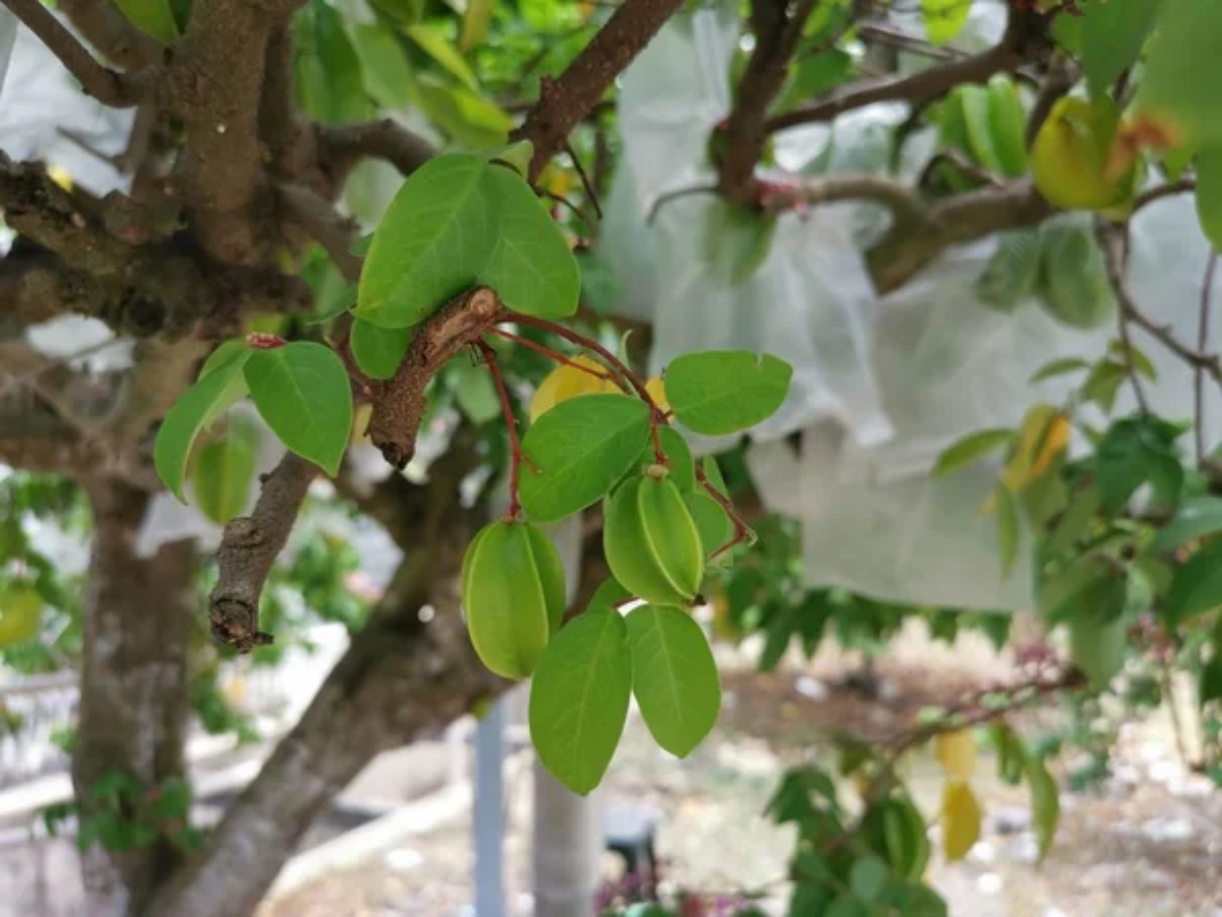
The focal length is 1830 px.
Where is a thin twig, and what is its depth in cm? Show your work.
Position in the image: (1200, 349)
Edges: (1198, 465), (1210, 251)
Apparent size = sqrt((1210 - 1198)^2 + (465 - 251)^2) = 214 px
Actual size ≈ 13.8 cm
Depth = focal length * actual size / apparent size = 1830 * 13.8 / 214 = 118.0 cm
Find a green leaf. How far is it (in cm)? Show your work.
Position in the image: (581, 697)
Edges: (567, 785), (597, 610)
Apparent size = sqrt((597 - 567)^2 + (785 - 610)^2) = 178 px
Actual size ≈ 5.8 cm
Depth = focal length * actual size / apparent size = 1830 * 5.8 / 178 = 59.6 cm
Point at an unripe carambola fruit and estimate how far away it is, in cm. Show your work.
Position in the image: (512, 596)
Edges: (512, 522), (512, 677)
Apparent size = 677 - 522 = 155 px
Actual size ≈ 5.2 cm
Depth = focal length * actual size / apparent size = 1830 * 5.2 / 155 = 61.4 cm
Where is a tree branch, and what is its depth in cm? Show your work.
Position in the image: (255, 553)
Edges: (223, 642), (294, 453)
Apparent size = sqrt((294 - 223)^2 + (642 - 453)^2) = 202 px
Actual size ≈ 6.4 cm
Depth = focal length * actual size / apparent size = 1830 * 6.4 / 202 = 58.0 cm
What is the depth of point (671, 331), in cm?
134.4
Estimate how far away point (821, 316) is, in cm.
135.7
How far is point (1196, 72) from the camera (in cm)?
44.4
